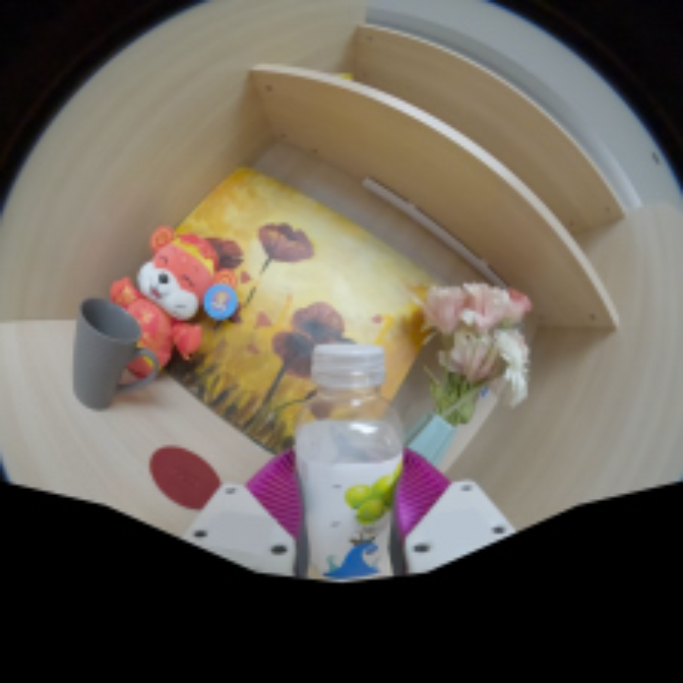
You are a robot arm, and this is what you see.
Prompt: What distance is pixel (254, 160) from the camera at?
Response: 18.3 in

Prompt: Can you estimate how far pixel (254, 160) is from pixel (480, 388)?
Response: 24.6 in

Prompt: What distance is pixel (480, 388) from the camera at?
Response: 13.7 in

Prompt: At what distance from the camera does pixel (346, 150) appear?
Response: 15.5 in

